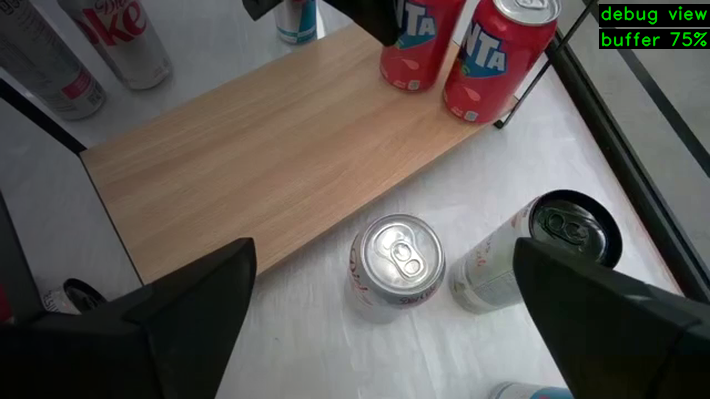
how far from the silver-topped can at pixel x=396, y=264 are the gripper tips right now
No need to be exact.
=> 123 millimetres.
